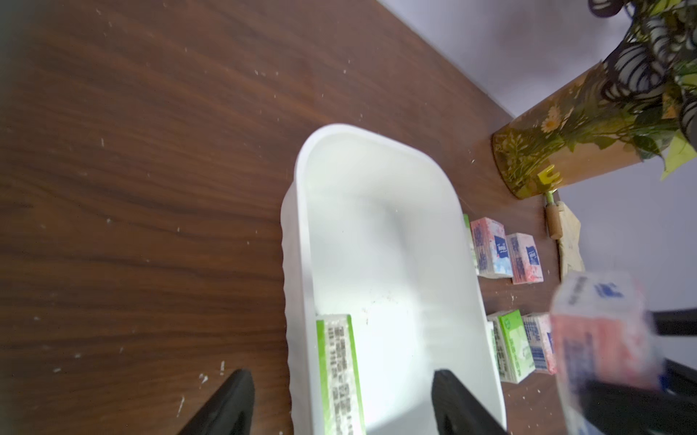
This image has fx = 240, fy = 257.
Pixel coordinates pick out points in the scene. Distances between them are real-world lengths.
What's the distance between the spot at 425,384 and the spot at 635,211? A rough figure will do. Approx. 70 centimetres.
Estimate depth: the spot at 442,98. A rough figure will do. Approx. 39 centimetres.
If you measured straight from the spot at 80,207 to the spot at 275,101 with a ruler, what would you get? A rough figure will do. Approx. 15 centimetres.
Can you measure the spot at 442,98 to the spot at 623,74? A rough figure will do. Approx. 20 centimetres.
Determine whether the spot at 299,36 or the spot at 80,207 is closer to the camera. The spot at 80,207.
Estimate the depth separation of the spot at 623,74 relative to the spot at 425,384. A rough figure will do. Approx. 5 centimetres.
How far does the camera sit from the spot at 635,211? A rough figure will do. Approx. 56 centimetres.
